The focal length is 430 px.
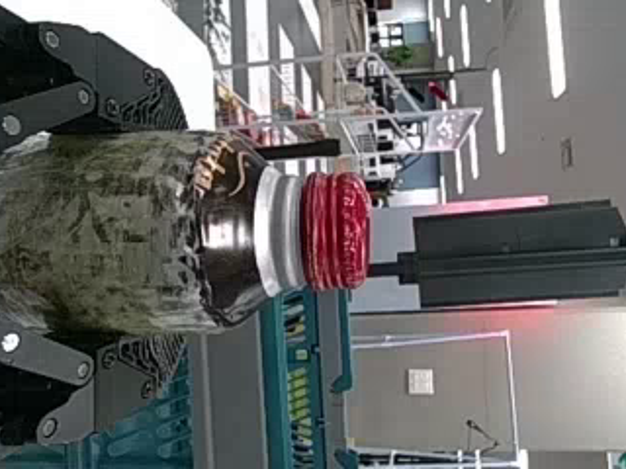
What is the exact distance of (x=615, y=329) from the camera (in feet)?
6.441

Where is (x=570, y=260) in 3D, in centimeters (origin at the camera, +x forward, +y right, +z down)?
(133.3, 84.8, 8.7)

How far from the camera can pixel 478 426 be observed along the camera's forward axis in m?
2.029

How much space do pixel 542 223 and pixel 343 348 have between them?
1.186m

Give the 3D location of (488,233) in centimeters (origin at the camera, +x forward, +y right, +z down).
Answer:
(145.4, 61.9, -0.3)

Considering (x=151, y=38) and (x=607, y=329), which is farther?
(x=607, y=329)

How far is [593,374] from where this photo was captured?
1978mm

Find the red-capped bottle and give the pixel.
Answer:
[104,229]

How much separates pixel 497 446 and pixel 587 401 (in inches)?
19.59

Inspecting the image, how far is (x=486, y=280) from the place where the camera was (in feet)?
4.768

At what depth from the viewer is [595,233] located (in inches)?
53.57

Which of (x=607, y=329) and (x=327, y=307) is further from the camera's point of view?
(x=607, y=329)

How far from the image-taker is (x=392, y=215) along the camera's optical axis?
7.403 feet

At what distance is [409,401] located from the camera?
217.0 cm

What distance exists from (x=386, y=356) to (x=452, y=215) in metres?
0.994

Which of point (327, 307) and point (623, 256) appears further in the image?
point (623, 256)

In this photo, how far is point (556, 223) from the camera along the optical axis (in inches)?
55.90

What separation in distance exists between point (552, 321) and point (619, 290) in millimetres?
675
